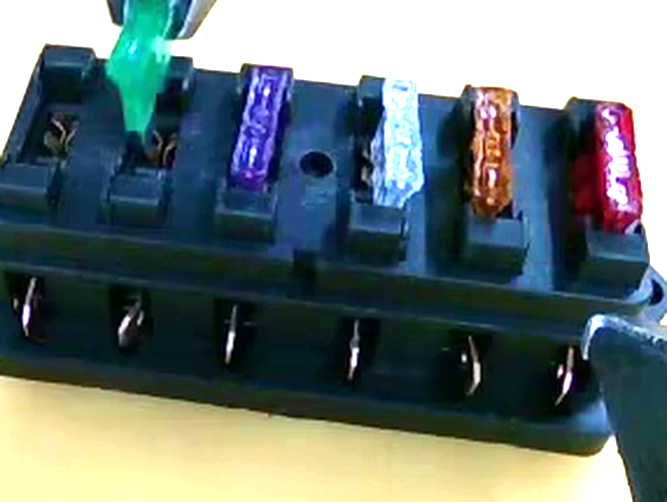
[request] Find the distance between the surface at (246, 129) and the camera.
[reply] Maybe 0.125 m.
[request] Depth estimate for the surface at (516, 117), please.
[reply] Approximately 0.138 m.
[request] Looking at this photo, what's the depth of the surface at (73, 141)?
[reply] Close to 0.130 m.
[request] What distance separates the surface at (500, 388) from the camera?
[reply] 0.137 m.
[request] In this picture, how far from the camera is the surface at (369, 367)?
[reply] About 0.137 m from the camera.
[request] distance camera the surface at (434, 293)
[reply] It's roughly 0.126 m from the lens.
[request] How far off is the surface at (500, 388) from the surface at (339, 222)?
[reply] Straight line: 0.034 m.
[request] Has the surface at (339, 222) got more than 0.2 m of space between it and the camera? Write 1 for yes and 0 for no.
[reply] 0
